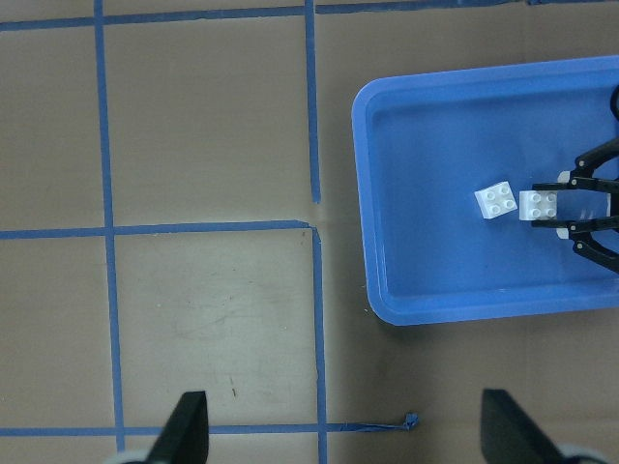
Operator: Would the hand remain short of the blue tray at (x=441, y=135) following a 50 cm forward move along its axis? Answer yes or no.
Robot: no
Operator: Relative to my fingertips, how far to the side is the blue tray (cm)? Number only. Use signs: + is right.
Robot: 13.3
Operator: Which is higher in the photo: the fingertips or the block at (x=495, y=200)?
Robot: the block at (x=495, y=200)
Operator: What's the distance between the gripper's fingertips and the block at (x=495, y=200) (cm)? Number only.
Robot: 38.6
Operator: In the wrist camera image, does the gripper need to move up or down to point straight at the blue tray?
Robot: up
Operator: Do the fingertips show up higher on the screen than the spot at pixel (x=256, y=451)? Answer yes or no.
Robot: yes
